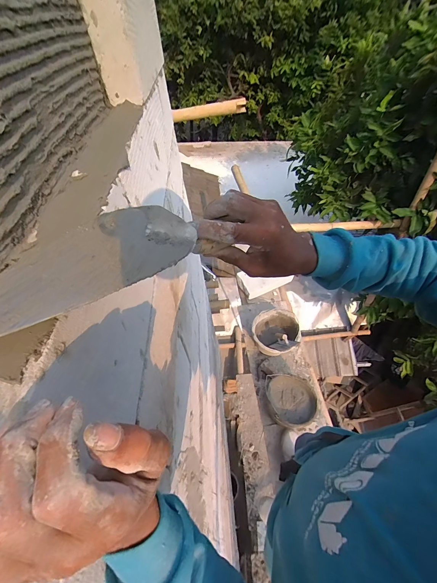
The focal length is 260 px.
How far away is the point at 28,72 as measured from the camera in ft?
1.019

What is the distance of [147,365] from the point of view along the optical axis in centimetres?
40.3

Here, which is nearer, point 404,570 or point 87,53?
point 404,570

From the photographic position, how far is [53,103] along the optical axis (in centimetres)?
36.0

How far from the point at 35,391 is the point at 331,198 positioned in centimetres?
285.1

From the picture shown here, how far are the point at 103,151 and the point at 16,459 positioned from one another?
1.442 ft

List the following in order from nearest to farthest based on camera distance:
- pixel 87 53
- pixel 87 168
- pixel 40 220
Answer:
pixel 40 220
pixel 87 168
pixel 87 53

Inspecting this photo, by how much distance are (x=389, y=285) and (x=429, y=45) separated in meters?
2.390

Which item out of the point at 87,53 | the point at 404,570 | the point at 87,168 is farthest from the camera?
the point at 87,53

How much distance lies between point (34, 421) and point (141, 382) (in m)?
0.255

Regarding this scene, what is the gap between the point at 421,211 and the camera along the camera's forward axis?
2.110 m

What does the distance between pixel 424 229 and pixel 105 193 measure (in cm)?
257.3

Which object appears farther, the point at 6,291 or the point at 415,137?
the point at 415,137

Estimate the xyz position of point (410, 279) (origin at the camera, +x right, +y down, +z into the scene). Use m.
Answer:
(0.249, -0.015, 0.342)

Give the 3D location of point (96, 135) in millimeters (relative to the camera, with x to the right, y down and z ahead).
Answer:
(-217, -277, 468)

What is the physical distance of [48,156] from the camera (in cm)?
33.7

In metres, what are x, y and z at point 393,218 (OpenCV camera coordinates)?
(1.530, -0.639, 2.306)

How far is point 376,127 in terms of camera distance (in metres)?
2.156

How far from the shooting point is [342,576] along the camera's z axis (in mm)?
182

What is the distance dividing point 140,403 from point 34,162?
1.077 ft

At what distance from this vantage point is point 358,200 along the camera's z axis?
2.452 metres

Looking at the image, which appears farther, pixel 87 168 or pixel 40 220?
pixel 87 168

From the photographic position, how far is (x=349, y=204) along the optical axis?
2.472 meters
